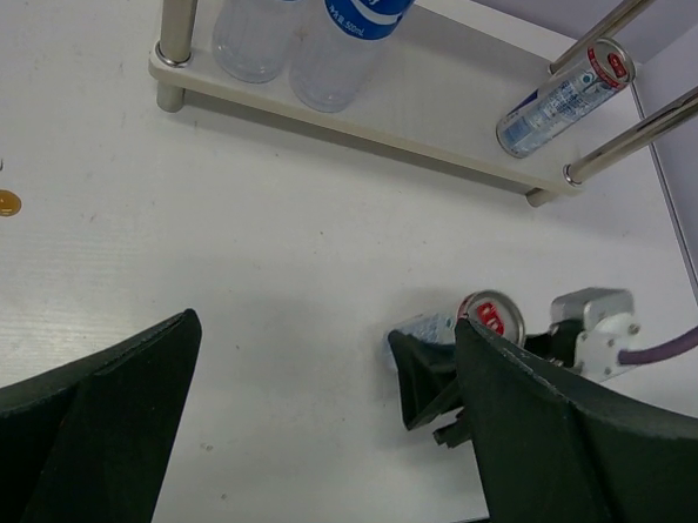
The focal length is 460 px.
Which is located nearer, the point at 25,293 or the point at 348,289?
the point at 25,293

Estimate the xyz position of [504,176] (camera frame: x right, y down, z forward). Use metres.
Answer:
(0.178, -0.097, 0.529)

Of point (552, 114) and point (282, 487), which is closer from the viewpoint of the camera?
point (282, 487)

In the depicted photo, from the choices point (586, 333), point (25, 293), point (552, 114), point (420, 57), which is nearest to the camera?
point (586, 333)

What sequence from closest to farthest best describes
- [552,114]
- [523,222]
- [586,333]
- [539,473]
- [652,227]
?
1. [539,473]
2. [586,333]
3. [552,114]
4. [523,222]
5. [652,227]

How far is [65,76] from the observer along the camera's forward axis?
1.371ft

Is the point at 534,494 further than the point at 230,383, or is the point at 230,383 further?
the point at 230,383

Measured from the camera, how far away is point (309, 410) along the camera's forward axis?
1.341 feet

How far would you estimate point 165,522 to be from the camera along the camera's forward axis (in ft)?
1.109

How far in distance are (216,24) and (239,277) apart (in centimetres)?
21.8

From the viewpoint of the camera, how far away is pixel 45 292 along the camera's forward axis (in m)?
0.356

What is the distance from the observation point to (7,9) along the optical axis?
16.40 inches

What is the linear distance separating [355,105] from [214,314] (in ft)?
0.797

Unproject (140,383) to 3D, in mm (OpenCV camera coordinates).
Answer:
(-49, 29, 106)

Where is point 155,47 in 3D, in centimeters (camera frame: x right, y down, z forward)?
(-16.3, -18.0, 38.5)

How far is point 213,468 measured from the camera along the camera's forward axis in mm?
363

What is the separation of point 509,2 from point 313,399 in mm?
681

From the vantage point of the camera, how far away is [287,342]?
16.58 inches

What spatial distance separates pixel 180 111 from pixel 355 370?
1.007ft

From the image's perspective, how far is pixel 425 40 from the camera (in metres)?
0.530

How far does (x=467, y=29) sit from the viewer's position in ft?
1.861

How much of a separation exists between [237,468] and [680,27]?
973 mm

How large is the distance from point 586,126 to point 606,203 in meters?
0.135
